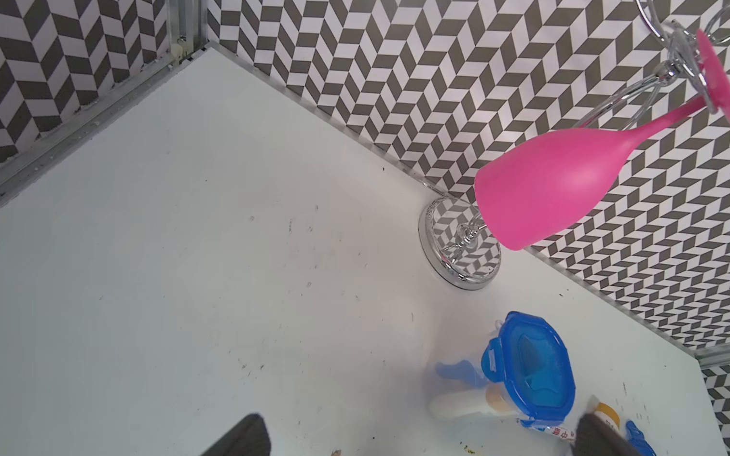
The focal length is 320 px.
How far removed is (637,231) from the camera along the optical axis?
0.497 metres

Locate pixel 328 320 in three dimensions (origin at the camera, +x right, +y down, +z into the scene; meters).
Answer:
(-0.037, 0.098, 0.363)

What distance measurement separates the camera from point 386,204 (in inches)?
18.73

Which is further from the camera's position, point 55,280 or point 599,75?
point 599,75

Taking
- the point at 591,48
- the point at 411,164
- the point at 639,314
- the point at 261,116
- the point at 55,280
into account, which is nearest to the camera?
the point at 55,280

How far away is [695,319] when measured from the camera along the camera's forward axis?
587 mm

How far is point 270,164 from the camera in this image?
0.430 m

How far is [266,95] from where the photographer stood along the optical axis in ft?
1.572

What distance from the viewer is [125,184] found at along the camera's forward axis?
1.170 ft

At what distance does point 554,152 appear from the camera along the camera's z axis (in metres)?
0.235

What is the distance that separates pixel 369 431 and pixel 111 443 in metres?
0.204

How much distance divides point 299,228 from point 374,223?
10.3cm

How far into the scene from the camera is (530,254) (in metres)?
0.567

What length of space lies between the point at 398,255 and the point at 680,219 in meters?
0.458

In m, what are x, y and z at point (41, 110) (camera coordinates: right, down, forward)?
(-0.286, -0.098, 0.338)

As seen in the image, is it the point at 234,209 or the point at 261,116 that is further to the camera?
the point at 261,116

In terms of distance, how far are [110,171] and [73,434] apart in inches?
8.64

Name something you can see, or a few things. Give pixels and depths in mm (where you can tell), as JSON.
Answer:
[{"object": "toothpaste tube", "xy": [558, 430]}, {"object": "white bottle", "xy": [461, 403], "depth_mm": 301}]
